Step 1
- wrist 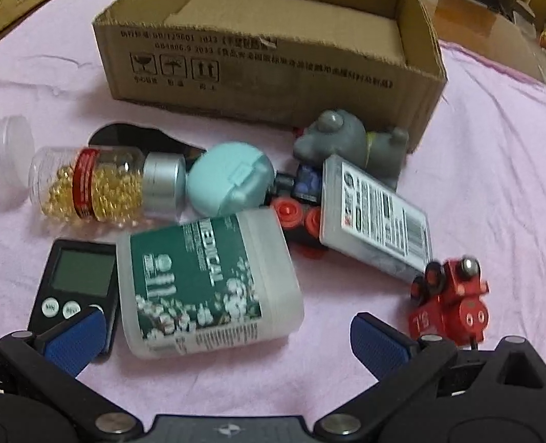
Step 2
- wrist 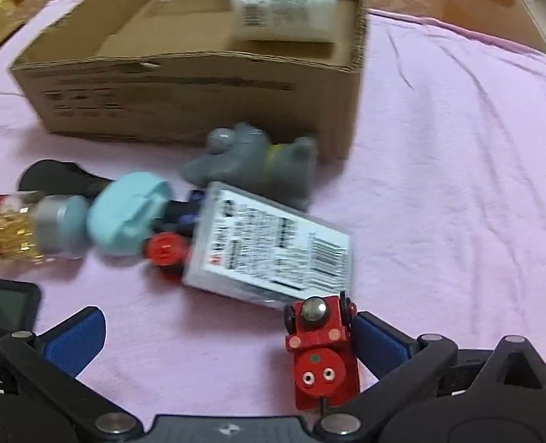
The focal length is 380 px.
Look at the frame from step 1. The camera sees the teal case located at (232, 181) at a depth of 22 cm.
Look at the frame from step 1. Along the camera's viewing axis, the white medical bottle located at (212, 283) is 17 cm out.
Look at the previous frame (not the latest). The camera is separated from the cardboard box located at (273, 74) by 24 cm.
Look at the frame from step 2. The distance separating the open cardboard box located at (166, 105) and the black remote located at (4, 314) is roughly 17 cm.
